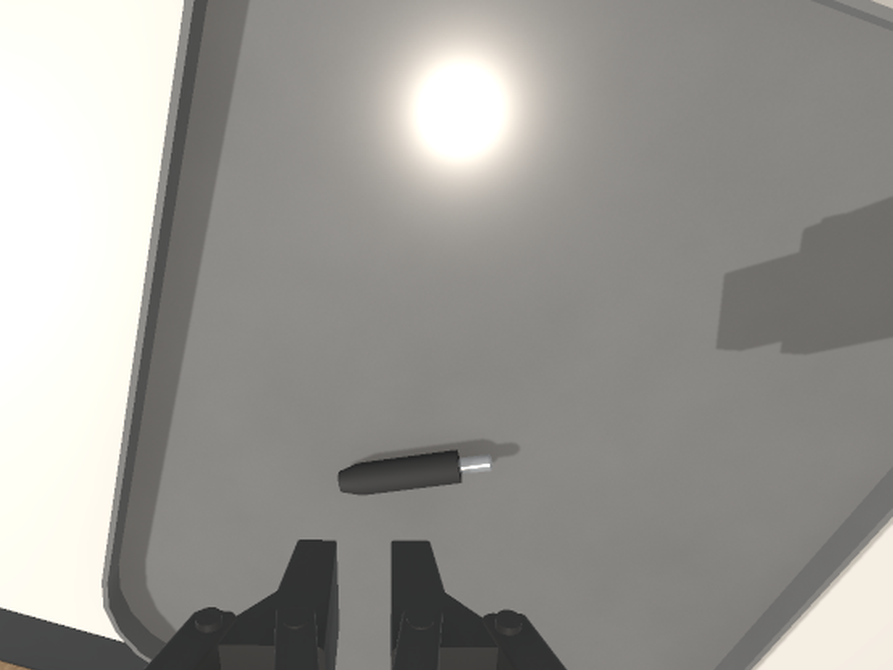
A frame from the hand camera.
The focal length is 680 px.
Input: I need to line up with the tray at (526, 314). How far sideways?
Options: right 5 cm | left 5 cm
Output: right 5 cm
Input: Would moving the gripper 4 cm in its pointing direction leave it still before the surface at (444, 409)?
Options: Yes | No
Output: Yes
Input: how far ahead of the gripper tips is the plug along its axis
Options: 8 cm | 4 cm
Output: 8 cm
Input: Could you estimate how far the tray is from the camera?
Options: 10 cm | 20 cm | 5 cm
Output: 20 cm
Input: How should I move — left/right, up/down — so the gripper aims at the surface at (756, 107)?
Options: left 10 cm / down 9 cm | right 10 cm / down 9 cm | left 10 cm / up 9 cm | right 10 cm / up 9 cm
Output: right 10 cm / up 9 cm
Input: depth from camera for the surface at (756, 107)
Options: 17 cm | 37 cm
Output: 17 cm
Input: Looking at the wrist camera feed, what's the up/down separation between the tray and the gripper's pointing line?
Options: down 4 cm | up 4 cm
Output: up 4 cm
